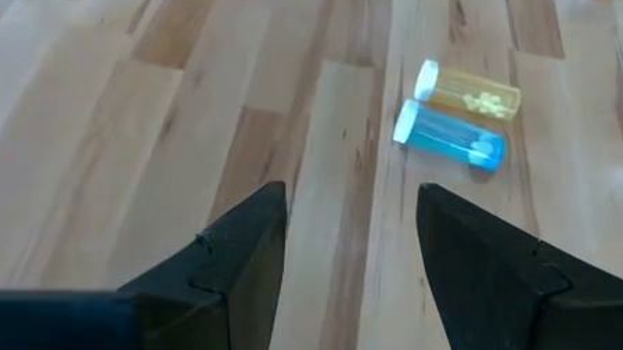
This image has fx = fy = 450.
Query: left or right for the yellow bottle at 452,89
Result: right
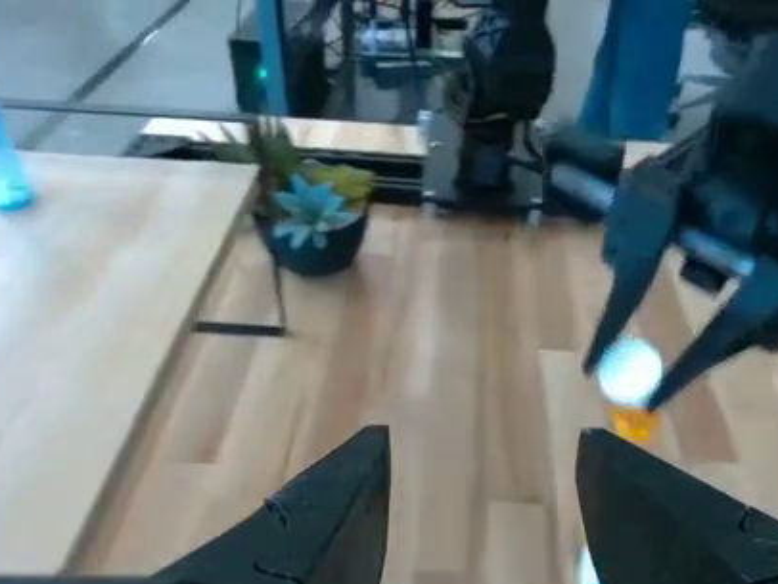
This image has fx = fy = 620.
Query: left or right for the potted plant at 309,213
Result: left
